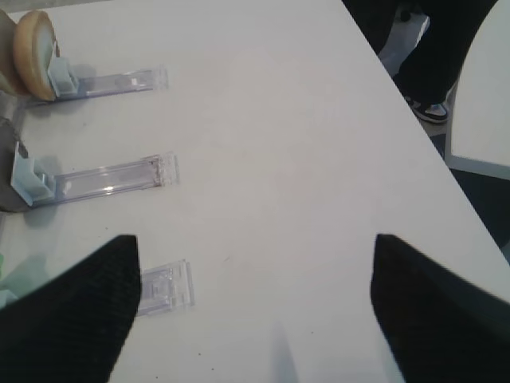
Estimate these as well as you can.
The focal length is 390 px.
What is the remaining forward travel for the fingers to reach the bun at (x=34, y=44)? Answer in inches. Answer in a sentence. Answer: In the pointing direction, the distance still to close between the jaws and the bun at (x=34, y=44) is 10.3 in.
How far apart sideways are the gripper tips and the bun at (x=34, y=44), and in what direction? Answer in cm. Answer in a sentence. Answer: The lateral move that lines the hand up with the bun at (x=34, y=44) is 19.4 cm left.
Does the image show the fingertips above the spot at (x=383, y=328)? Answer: Yes.
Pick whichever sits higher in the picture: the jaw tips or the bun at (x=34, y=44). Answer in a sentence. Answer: In the picture, the bun at (x=34, y=44) appears higher than the jaw tips.
